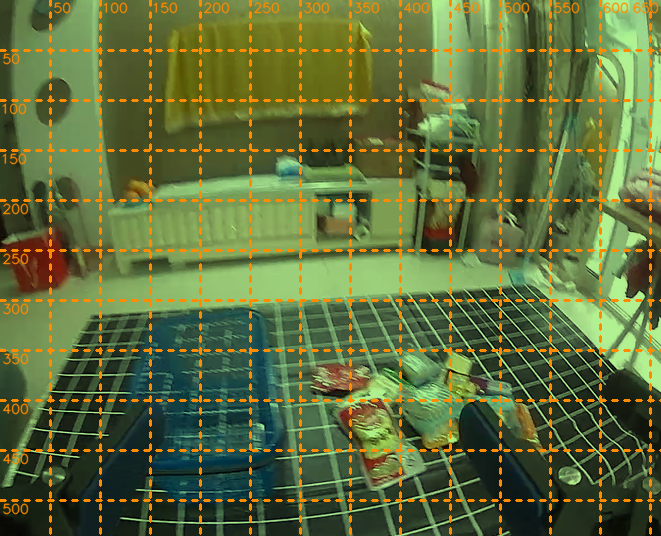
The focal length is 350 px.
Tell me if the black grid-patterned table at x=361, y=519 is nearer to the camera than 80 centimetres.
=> Yep
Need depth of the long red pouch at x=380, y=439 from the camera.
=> About 43 centimetres
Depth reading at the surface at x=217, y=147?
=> About 193 centimetres
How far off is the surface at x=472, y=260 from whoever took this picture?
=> About 196 centimetres
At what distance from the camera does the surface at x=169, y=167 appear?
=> About 192 centimetres
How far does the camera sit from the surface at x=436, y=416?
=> About 45 centimetres
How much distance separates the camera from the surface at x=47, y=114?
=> About 151 centimetres
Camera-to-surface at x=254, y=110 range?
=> About 182 centimetres
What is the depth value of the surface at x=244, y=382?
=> About 54 centimetres
